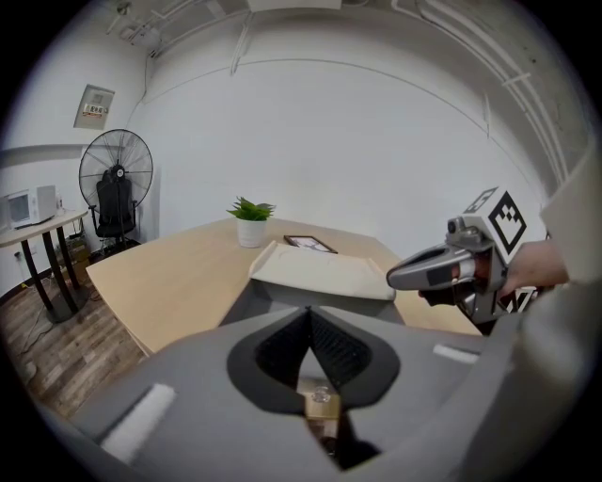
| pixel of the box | column 320, row 268 |
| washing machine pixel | not in view |
